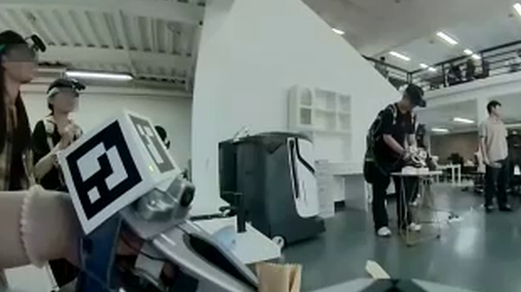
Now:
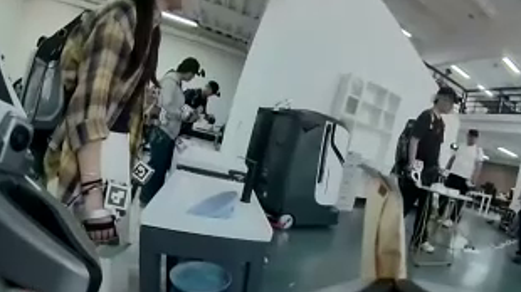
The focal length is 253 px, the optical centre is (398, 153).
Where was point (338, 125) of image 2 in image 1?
[299, 138]
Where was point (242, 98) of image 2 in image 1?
[200, 137]
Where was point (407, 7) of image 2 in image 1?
[332, 6]
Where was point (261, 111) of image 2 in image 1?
[221, 146]
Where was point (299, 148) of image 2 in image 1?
[270, 170]
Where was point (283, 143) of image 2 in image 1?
[252, 170]
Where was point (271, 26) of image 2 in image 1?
[208, 60]
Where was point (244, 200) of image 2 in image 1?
[241, 231]
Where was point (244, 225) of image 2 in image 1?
[250, 252]
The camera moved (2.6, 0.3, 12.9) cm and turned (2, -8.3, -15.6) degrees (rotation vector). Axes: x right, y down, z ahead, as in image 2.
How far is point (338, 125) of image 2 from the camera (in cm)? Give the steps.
Match in image 1: (299, 138)
Lens distortion: small
Corrected for the turn = (299, 138) rotated by (-2, 8.3, 15.6) degrees = (345, 127)
Shift in x = 345 - 338 = 7 px, too small to triangulate
Estimated depth: about 233.8 cm
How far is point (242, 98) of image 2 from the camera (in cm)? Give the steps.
Match in image 1: (200, 137)
Lens distortion: too large to triangulate
Estimated depth: about 221.0 cm
